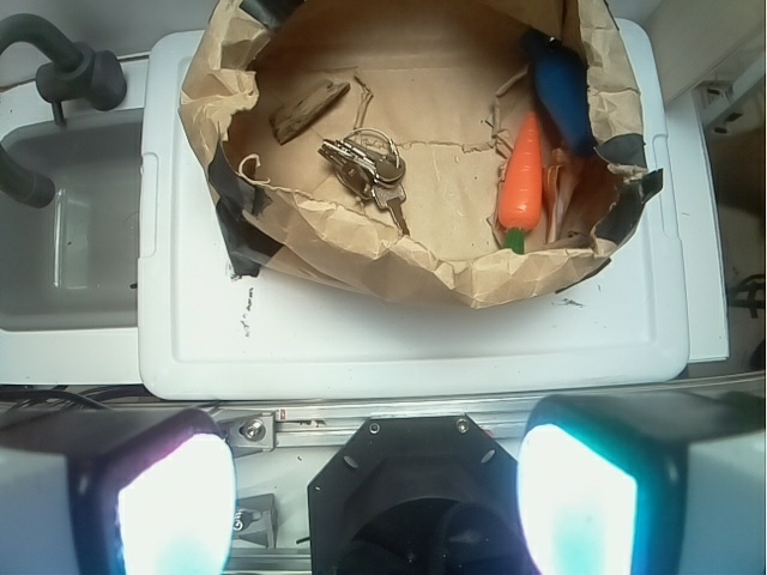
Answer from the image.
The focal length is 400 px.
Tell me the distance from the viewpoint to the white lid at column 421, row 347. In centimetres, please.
Its depth is about 28.7 cm.
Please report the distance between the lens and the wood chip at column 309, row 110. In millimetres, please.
Roughly 300 mm from the viewpoint.
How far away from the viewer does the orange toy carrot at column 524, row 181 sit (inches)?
Looks like 10.8 in.
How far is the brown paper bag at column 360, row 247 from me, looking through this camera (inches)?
Around 7.4 in.
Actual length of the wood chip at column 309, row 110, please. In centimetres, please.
Roughly 6.8 cm at its longest.
